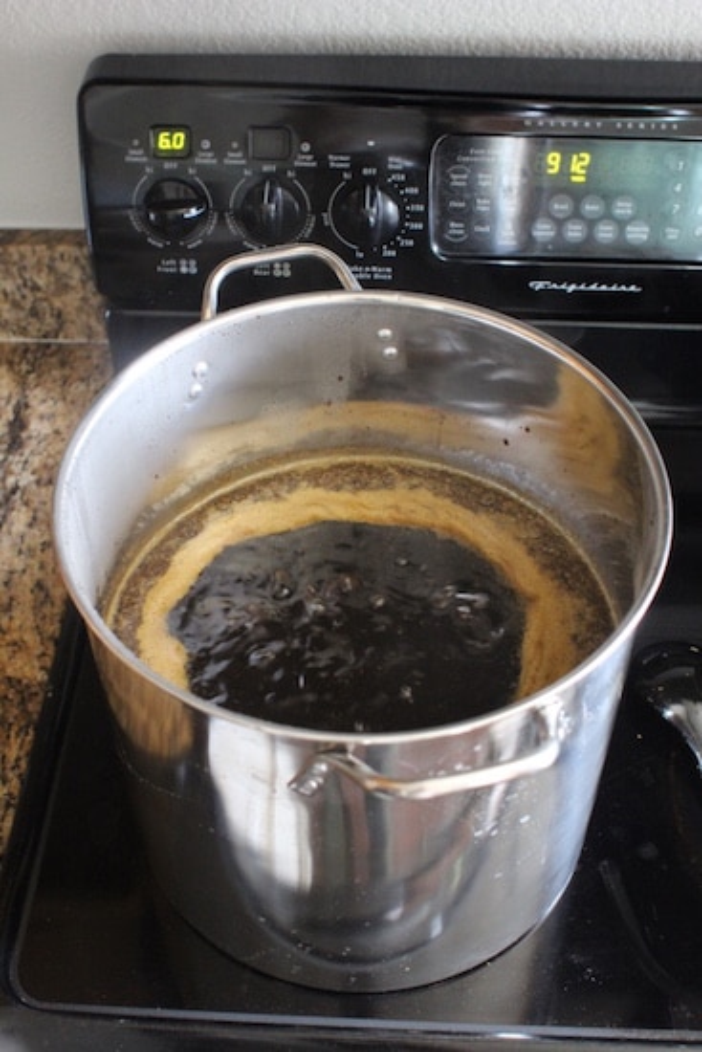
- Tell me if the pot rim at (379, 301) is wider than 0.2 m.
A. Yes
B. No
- A
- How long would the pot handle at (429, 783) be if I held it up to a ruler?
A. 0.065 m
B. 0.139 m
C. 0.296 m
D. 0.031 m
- B
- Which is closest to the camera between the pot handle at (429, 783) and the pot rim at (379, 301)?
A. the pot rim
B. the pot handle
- B
